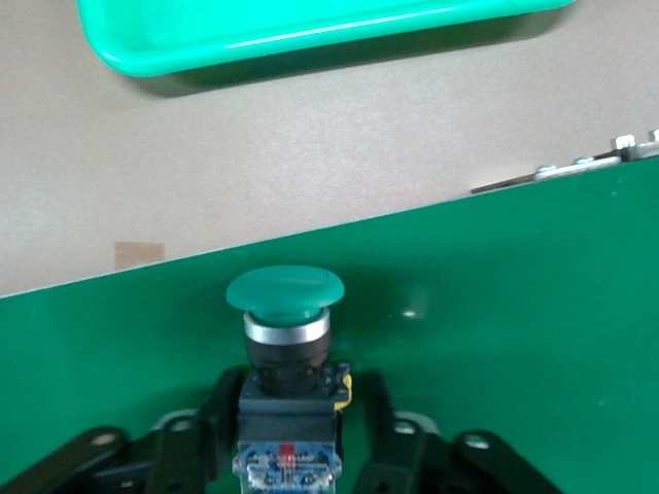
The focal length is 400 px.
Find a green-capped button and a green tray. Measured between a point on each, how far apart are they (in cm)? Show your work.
Green-capped button: at (282, 295), depth ≈ 12.7 cm
Green tray: at (145, 38), depth ≈ 21.1 cm
Gap in the image plane ≈ 15.3 cm
Depth gap = 21.1 - 12.7 = 8.4 cm
Distance = √(gap in the image plane² + depth gap²) = √(15.3² + 8.4²) = 17.5 cm
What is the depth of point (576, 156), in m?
0.21
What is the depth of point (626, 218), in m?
0.15
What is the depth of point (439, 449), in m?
0.11
